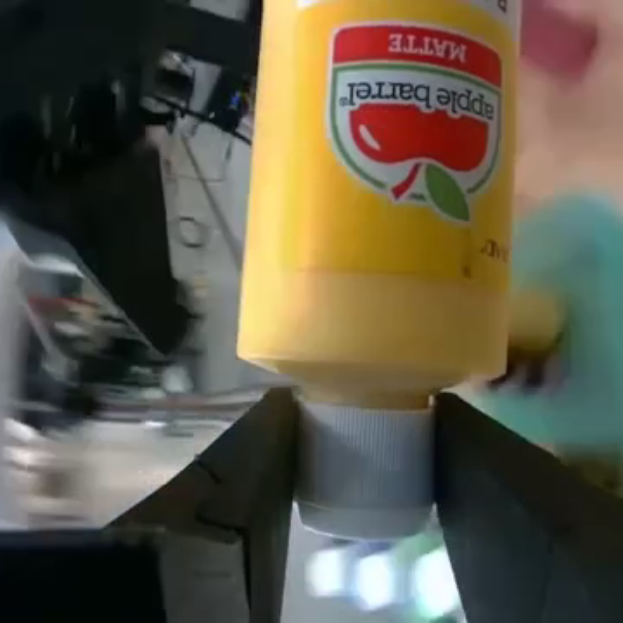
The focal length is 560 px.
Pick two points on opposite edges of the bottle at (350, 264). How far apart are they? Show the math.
Real size ~ 4.4 cm
Edges: (246, 260), (507, 272)
Size in the image = sqrt((507 - 246)**2 + (272 - 260)**2) = 261 px
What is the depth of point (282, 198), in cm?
9.1
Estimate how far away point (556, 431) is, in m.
0.405
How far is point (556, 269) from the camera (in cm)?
42.1
